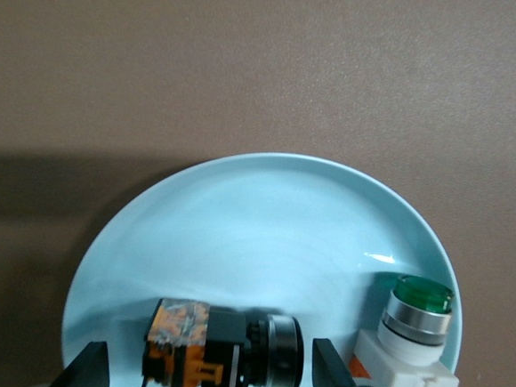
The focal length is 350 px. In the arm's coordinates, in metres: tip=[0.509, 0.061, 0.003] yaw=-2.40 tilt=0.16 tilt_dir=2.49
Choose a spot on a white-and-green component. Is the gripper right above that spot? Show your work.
White-and-green component: at (409, 334)
Going straight down, the gripper lands at: (212, 347)
Error right in the picture ≈ 0.086 m
Error up in the picture ≈ 0.013 m
Picture right, in the arm's axes = (cos(yaw), sin(yaw)) = (cos(-2.40), sin(-2.40)) = (-0.737, -0.675)
Picture up, in the arm's axes = (-sin(yaw), cos(yaw)) = (0.675, -0.737)
Move = error right · picture right + error up · picture up = 0.086 · (-0.737, -0.675) + 0.013 · (0.675, -0.737) = (-0.055, -0.068) m
New position = tip + move = (0.509, 0.061) + (-0.055, -0.068) = (0.454, -0.007) m
Distance to move = √((-0.055)² + (-0.068)²) = 0.087 m
Lined up (within 0.02 m)? 0.087 ≥ 0.02, so no
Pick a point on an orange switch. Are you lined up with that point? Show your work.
Orange switch: at (222, 354)
Going straight down, the gripper lands at: (212, 347)
Error right in the picture ≈ 0.005 m
Error up in the picture ≈ 0.012 m (measured in the arm's xy plane; from this camera angle, the point appears below the landing spot)
Picture right, in the arm's axes = (cos(yaw), sin(yaw)) = (cos(-2.40), sin(-2.40)) = (-0.737, -0.675)
Picture up, in the arm's axes = (-sin(yaw), cos(yaw)) = (0.675, -0.737)
Move = error right · picture right + error up · picture up = 0.005 · (-0.737, -0.675) + 0.012 · (0.675, -0.737) = (0.004, -0.012) m
New position = tip + move = (0.509, 0.061) + (0.004, -0.012) = (0.513, 0.049) m
Distance to move = √(0.004² + (-0.012)²) = 0.013 m
Lined up (within 0.02 m)? 0.013 < 0.02, so yes
